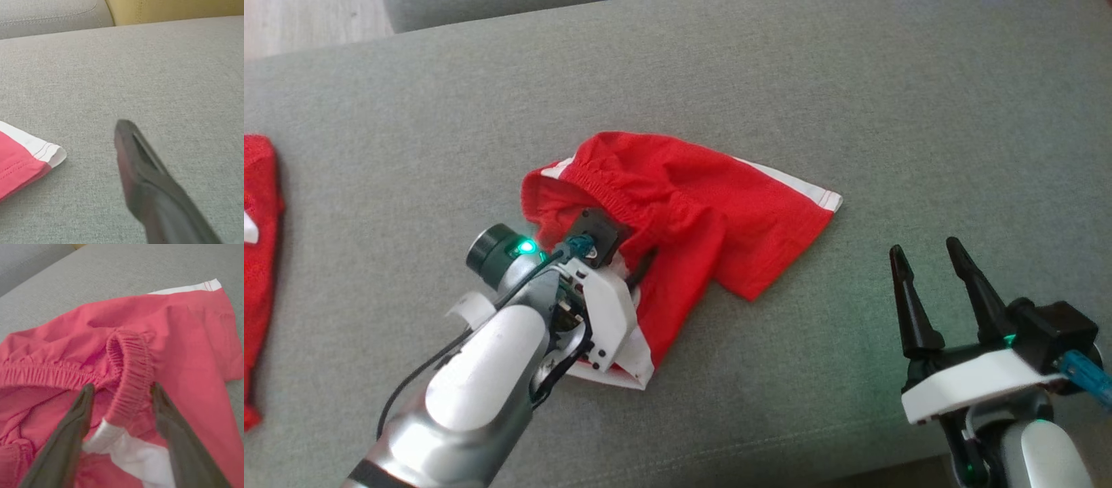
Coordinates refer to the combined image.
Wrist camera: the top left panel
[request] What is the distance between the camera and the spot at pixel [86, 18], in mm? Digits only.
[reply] 632
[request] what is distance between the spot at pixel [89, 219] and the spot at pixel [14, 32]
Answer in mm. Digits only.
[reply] 492
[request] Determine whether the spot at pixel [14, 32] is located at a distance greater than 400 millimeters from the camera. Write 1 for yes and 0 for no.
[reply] 1
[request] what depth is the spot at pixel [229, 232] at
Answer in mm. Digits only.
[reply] 219
